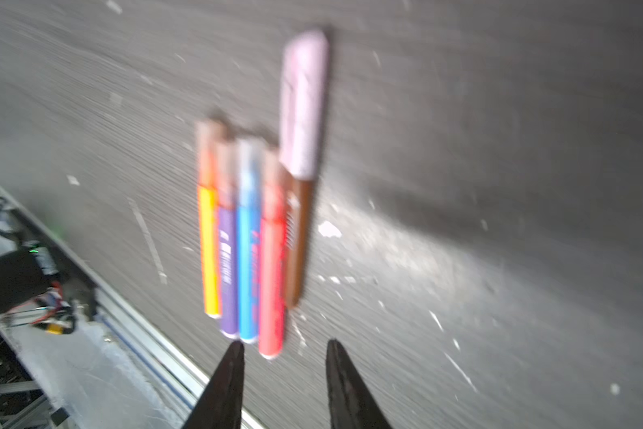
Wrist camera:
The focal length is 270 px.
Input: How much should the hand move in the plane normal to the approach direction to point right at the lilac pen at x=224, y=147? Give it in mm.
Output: To line the gripper up with the lilac pen at x=224, y=147 in its own frame, it should move 33 millimeters to the left and 43 millimeters up.
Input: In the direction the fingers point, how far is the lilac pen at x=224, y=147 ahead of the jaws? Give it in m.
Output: 0.084 meters in the pointing direction.
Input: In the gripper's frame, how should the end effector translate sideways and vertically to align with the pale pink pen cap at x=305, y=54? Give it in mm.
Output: The gripper should go 9 millimeters to the right and 86 millimeters up.
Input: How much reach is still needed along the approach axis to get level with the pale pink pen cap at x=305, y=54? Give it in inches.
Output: Looks like 2.6 inches.
